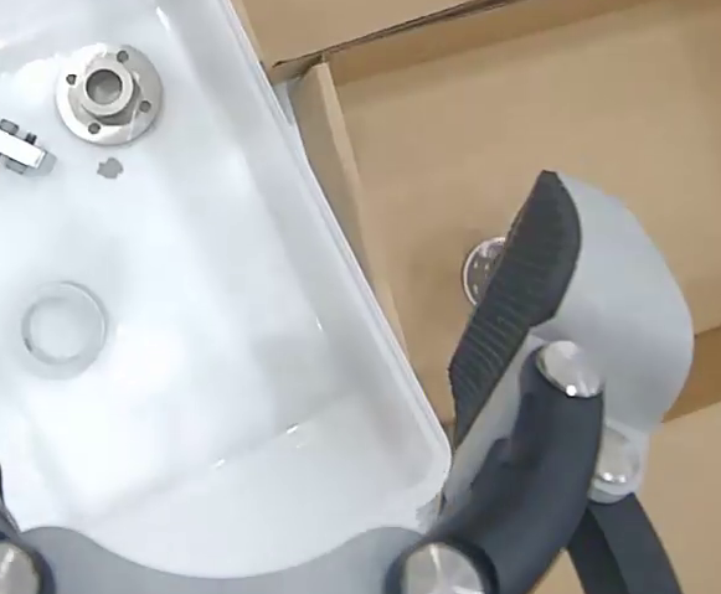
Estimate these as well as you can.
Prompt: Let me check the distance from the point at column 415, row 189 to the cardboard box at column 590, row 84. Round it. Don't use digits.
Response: Thirteen centimetres

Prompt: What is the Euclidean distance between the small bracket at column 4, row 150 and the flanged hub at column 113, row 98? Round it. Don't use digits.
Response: Six centimetres

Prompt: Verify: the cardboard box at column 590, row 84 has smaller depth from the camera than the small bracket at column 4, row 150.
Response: No

